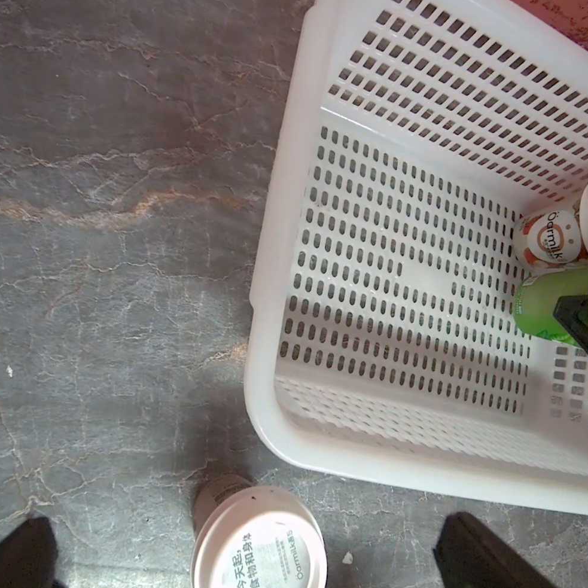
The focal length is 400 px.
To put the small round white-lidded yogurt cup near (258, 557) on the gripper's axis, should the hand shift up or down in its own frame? You'd move down.
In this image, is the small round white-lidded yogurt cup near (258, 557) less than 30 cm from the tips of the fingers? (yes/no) yes
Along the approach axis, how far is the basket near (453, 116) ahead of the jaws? The basket near (453, 116): 0.268 m.
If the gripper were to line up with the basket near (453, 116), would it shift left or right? I'd say right.
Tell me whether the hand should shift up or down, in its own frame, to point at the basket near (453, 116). Move the gripper up.
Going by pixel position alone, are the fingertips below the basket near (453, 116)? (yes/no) Yes.
